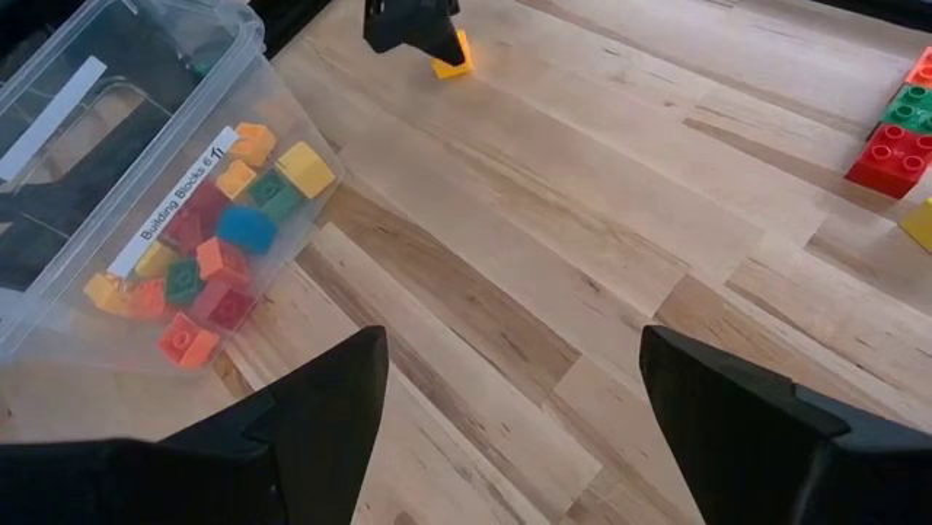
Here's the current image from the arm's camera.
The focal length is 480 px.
**Question:** If some code reports x(the small yellow cube located at x=160, y=255) > x(the red block located at x=889, y=168) for this photo, which way across the image, left or right, does its x-axis run?
**Answer:** Left

**Question:** If the green brick located at x=907, y=114 tows the yellow block located at x=302, y=166 behind it, which way is the pair heading in the image, right or left?
**Answer:** Right

**Question:** If I nudge the green brick located at x=907, y=114 closer to the yellow block located at x=302, y=166, which way does it travel in the photo, right or left?
**Answer:** Left

**Question:** If this photo were placed immediately to the left of another photo, would the small yellow cube located at x=160, y=255 be closer to the join than to this photo's outer edge?
**Answer:** No

**Question:** Treating the picture as a map oriented with north at the top, which is further south: the small yellow cube located at x=160, y=255 or the red block located at x=889, y=168?
**Answer:** The small yellow cube

**Question:** If you stood opposite the camera facing the lens, which side is the red block located at x=889, y=168 on, left or right?
**Answer:** Left

